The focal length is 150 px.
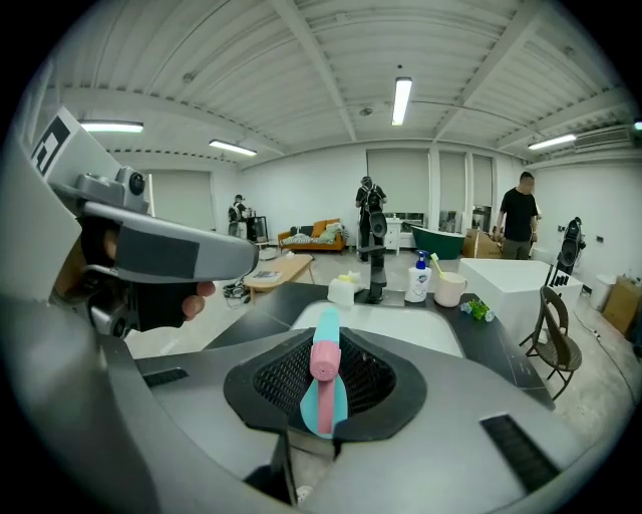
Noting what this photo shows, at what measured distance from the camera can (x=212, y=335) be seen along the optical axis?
4.032 ft

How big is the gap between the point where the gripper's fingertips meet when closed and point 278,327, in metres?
0.332

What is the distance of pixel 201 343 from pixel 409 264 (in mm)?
3195

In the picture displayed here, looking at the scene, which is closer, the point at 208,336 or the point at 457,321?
the point at 457,321

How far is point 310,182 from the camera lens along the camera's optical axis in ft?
11.717

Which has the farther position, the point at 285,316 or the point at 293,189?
the point at 293,189

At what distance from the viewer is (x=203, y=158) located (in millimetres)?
2919

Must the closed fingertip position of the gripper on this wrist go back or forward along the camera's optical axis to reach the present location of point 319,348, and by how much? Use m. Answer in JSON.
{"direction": "back", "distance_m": 0.023}

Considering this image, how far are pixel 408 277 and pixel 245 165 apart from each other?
16.836 ft

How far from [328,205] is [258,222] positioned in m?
1.969

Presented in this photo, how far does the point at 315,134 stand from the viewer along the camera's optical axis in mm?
2840

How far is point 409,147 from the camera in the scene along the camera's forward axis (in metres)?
2.776

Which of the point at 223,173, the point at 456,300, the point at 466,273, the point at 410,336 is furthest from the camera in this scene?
the point at 223,173

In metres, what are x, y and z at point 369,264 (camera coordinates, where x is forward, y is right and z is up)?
(2.743, 0.767, -0.168)

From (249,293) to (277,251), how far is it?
192.8 centimetres

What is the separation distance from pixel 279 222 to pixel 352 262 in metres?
2.432

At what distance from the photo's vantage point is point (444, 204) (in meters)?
2.967

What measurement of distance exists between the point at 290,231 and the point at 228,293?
2418 millimetres

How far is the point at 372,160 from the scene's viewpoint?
10.474 feet

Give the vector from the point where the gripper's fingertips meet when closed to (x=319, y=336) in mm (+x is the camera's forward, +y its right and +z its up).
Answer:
(-15, 1, 0)

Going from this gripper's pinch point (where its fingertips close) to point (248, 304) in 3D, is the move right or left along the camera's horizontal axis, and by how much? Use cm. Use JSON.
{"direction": "left", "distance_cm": 100.8}

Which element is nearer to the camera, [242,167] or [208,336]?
[208,336]

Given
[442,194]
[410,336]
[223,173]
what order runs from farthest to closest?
[223,173] → [442,194] → [410,336]

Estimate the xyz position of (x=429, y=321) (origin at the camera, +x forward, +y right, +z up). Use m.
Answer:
(0.358, 0.283, -0.185)

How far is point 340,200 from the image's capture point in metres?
3.513

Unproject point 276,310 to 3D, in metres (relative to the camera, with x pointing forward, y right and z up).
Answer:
(0.450, -0.163, -0.174)

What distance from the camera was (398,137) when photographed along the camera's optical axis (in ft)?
8.614
